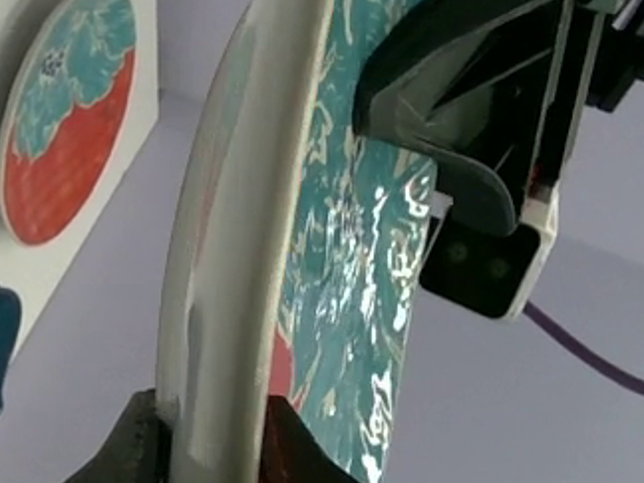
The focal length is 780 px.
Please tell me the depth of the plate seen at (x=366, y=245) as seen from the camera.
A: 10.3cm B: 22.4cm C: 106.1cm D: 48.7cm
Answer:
B
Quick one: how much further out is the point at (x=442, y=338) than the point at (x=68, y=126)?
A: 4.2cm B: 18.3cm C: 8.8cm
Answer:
B
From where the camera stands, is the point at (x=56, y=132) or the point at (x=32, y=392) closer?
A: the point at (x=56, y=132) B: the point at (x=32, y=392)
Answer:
A
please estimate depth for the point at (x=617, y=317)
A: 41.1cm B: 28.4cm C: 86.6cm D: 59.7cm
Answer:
C
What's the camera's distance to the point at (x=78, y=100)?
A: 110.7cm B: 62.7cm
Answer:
B
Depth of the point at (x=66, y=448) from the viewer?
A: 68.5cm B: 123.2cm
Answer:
A
